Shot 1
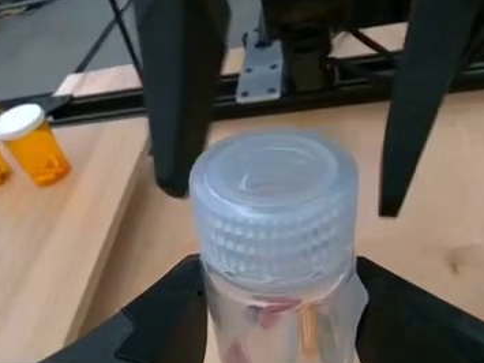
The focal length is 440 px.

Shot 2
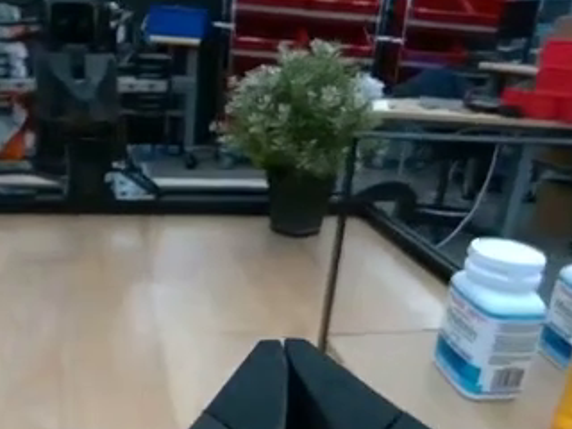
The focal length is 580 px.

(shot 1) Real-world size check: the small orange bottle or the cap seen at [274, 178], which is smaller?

the cap

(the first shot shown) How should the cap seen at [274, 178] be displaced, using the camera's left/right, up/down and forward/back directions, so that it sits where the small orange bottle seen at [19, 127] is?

left by 19.1 centimeters / up by 6.2 centimeters / forward by 30.2 centimeters

